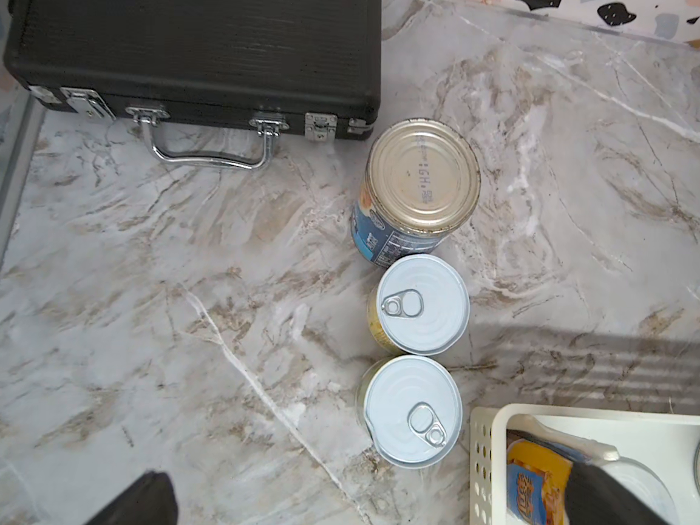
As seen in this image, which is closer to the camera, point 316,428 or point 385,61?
point 316,428

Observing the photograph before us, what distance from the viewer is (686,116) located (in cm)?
45.3

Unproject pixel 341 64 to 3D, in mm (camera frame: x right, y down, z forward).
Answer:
(-7, -160, 354)

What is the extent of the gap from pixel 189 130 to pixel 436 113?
246 mm

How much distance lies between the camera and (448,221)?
28.1 centimetres

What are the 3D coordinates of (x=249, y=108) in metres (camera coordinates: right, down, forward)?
(-0.086, -0.125, 0.358)

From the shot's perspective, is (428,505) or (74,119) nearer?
(428,505)

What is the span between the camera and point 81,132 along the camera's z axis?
15.22 inches

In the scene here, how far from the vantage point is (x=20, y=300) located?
1.157 feet

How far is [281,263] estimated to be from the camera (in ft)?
1.238

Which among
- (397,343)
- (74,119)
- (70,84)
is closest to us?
(397,343)

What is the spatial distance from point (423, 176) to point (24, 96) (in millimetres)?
388

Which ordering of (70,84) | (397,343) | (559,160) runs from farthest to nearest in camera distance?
(559,160)
(70,84)
(397,343)

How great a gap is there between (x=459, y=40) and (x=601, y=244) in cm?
25.6

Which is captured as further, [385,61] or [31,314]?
[385,61]

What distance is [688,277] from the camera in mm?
411

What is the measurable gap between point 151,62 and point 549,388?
436mm

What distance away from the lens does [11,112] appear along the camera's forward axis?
0.418 meters

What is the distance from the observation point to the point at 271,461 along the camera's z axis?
1.126ft

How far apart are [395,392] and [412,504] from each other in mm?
109

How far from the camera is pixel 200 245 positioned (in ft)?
1.229

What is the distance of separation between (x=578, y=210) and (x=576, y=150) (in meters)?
0.065

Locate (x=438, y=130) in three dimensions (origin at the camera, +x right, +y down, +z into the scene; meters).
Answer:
(0.065, -0.090, 0.295)
